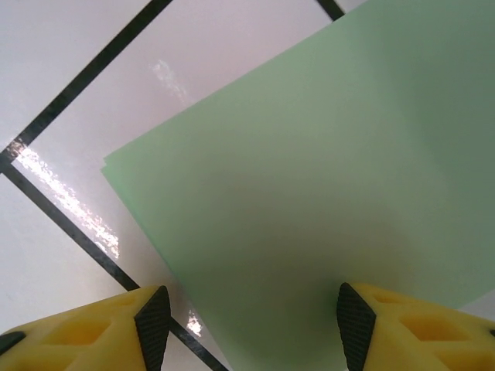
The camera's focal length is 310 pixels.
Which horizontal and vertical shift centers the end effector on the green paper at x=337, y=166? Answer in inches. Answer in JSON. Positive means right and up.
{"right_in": 1.0, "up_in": 1.5}

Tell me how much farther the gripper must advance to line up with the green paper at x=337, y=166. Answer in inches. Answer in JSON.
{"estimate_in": 0.7}

